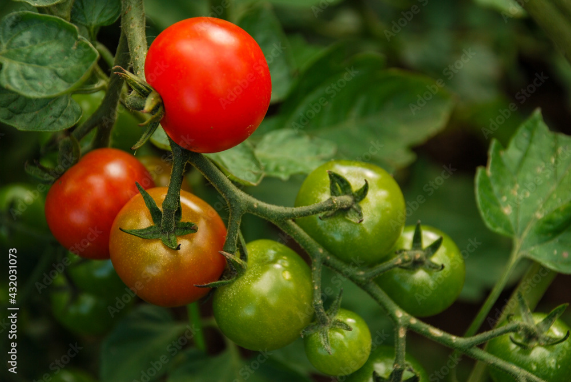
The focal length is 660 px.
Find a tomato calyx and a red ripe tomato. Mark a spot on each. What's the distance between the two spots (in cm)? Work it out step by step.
Tomato calyx: at (143, 103), depth ~ 15.6 cm
Red ripe tomato: at (208, 83), depth ~ 15.8 cm
Gap across the image ~ 1.6 cm
Depth gap = 15.8 - 15.6 = 0.2 cm
Distance = sqrt(gap across the image**2 + depth gap**2) = sqrt(1.6**2 + 0.2**2) = 1.6 cm
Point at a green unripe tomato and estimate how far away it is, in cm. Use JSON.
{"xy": [373, 208], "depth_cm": 18.7}
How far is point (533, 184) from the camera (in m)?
0.235
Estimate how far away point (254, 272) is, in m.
0.180
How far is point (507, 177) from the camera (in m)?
0.237
